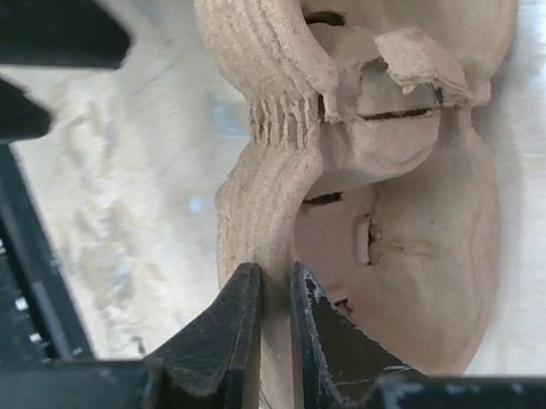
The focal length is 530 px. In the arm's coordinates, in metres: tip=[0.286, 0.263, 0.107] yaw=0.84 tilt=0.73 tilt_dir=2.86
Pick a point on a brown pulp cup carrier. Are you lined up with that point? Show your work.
Brown pulp cup carrier: pixel (356, 3)
Spot straight below the gripper: (277, 274)
Offset right in the image ≈ 0.009 m
Offset up in the image ≈ 0.079 m
Image right, in the arm's axes = (cos(yaw), sin(yaw)) = (cos(0.84), sin(0.84)) = (0.667, 0.745)
Image up, in the arm's axes = (-sin(yaw), cos(yaw)) = (-0.745, 0.667)
Move = offset right × image right + offset up × image up = 0.009 × (0.667, 0.745) + 0.079 × (-0.745, 0.667) = (-0.053, 0.059) m
New position = tip + move = (0.286, 0.263) + (-0.053, 0.059) = (0.233, 0.322) m
Distance to move = √((-0.053)² + 0.059²) = 0.079 m
Lined up (within 0.02 m)? 0.079 ≥ 0.02, so no
